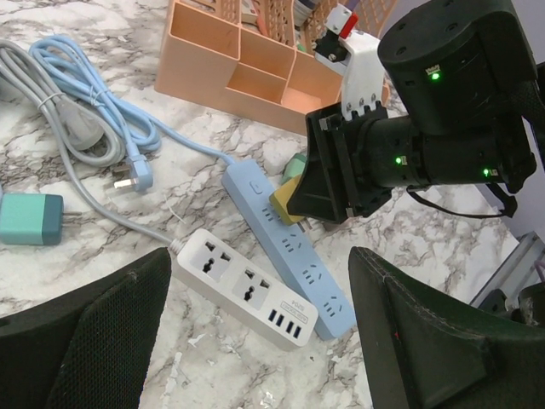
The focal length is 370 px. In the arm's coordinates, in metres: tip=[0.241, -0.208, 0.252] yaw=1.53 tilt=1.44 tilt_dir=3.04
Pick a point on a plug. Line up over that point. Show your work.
Plug: at (31, 210)
Spot straight below the gripper: (150, 354)
Offset right in the image ~ -0.124 m
Offset up in the image ~ 0.102 m
Image right, in the arm's axes = (cos(yaw), sin(yaw)) = (cos(1.53), sin(1.53)) = (0.041, 0.999)
Image up, in the arm's axes = (-sin(yaw), cos(yaw)) = (-0.999, 0.041)
Move = offset right * image right + offset up * image up = -0.124 * (0.041, 0.999) + 0.102 * (-0.999, 0.041) = (-0.107, -0.120) m
Goal = tip + move = (0.241, -0.208) + (-0.107, -0.120) = (0.134, -0.328) m
Distance to move = sqrt((-0.107)**2 + (-0.120)**2) = 0.161 m
Lined up before the move (within 0.02 m)? 0.161 >= 0.02, so no
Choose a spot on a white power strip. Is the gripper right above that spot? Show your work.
White power strip: at (220, 274)
Spot straight below the gripper: (150, 354)
Offset right in the image ~ 0.049 m
Offset up in the image ~ 0.073 m
Image right, in the arm's axes = (cos(yaw), sin(yaw)) = (cos(1.53), sin(1.53)) = (0.041, 0.999)
Image up, in the arm's axes = (-sin(yaw), cos(yaw)) = (-0.999, 0.041)
Move = offset right * image right + offset up * image up = 0.049 * (0.041, 0.999) + 0.073 * (-0.999, 0.041) = (-0.071, 0.052) m
Goal = tip + move = (0.241, -0.208) + (-0.071, 0.052) = (0.170, -0.156) m
Distance to move = sqrt((-0.071)**2 + 0.052**2) = 0.088 m
Lined up (within 0.02 m)? 0.088 >= 0.02, so no
